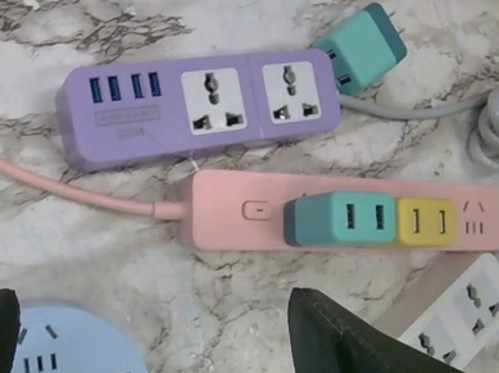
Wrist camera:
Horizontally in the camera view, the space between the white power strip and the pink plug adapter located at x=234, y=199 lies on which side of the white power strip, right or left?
left

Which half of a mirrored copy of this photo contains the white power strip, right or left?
left

